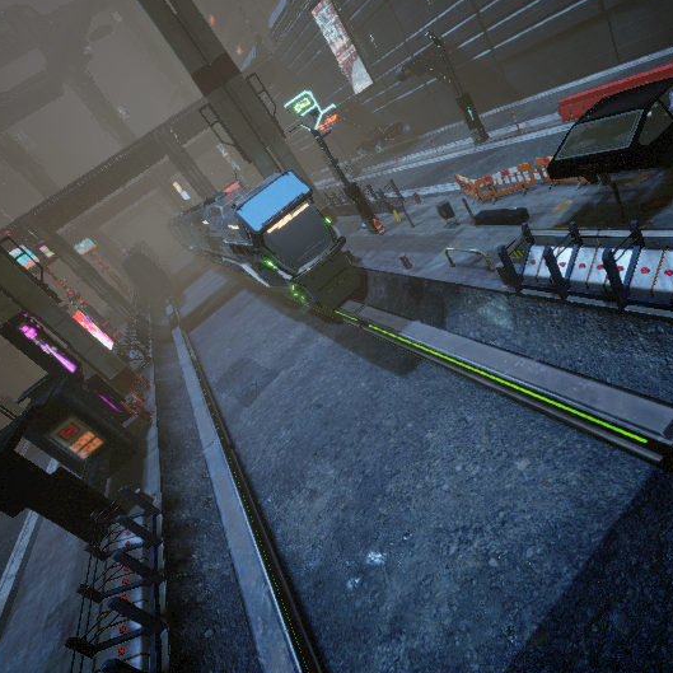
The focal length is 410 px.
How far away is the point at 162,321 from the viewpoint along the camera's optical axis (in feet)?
118

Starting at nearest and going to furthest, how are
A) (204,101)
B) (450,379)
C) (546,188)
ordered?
(450,379) < (546,188) < (204,101)

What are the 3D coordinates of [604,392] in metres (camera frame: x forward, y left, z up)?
(6.76, -4.55, -0.94)

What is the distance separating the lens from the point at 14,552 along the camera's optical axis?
15.0 metres

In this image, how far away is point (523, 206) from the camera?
40.9 ft

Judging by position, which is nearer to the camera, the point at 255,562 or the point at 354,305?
the point at 255,562

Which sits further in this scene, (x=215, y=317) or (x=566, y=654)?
(x=215, y=317)

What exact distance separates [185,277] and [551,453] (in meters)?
50.4

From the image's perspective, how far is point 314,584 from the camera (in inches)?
326

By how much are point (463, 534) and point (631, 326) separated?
15.9 ft

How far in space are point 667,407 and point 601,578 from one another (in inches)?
104

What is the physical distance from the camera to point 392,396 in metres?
11.1

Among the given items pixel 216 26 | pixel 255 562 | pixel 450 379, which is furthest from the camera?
pixel 216 26

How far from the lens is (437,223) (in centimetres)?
1546

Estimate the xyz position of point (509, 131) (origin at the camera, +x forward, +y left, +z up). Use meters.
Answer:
(18.91, -8.39, 9.94)

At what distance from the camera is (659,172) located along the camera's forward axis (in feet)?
31.9

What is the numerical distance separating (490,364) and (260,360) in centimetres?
1154

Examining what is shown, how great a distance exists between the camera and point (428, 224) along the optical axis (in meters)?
15.9

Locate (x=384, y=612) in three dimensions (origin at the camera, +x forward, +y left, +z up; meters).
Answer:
(7.08, -0.83, -4.64)

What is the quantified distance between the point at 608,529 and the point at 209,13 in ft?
267

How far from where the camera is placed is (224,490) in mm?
11104

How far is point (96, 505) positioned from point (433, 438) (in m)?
9.52

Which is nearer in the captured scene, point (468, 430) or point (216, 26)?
point (468, 430)
